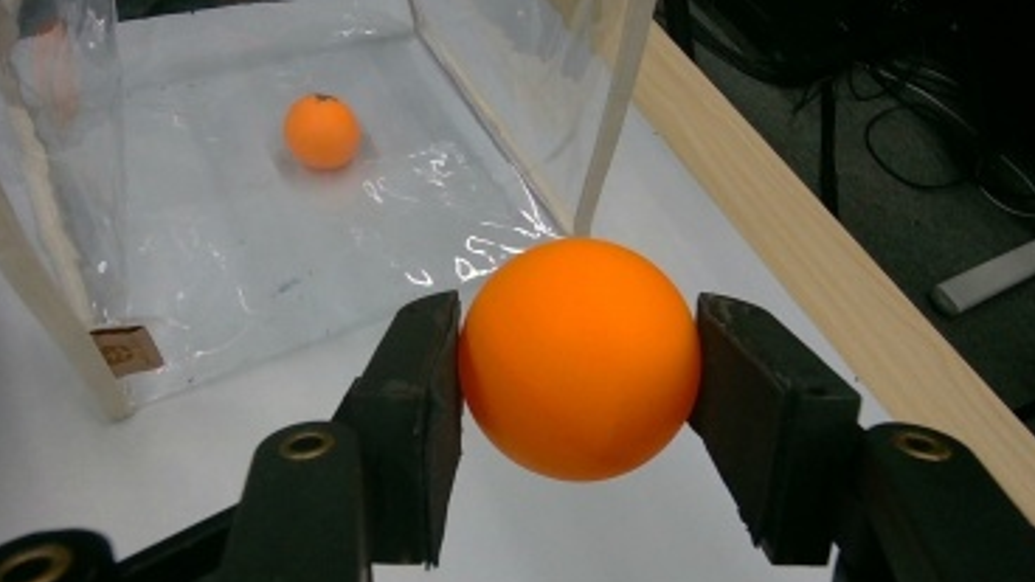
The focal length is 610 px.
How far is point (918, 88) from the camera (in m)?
1.583
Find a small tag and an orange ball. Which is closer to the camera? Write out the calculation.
Small tag: pixel (127, 350), depth: about 23.7 cm
Orange ball: pixel (324, 133), depth: about 33.2 cm
Compare the depths: 23.7 < 33.2
Answer: small tag
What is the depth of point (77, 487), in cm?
25.0
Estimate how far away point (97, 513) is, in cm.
24.7
